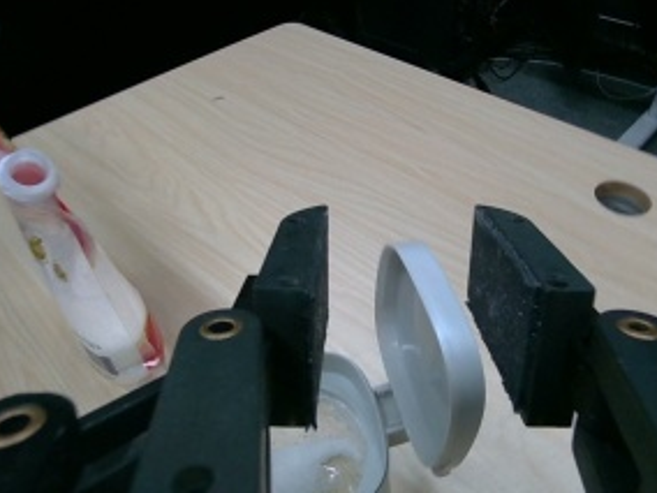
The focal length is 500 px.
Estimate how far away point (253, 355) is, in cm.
6.3
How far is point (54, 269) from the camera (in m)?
0.26
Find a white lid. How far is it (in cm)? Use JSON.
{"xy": [445, 420], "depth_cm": 16.2}
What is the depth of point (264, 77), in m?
0.65
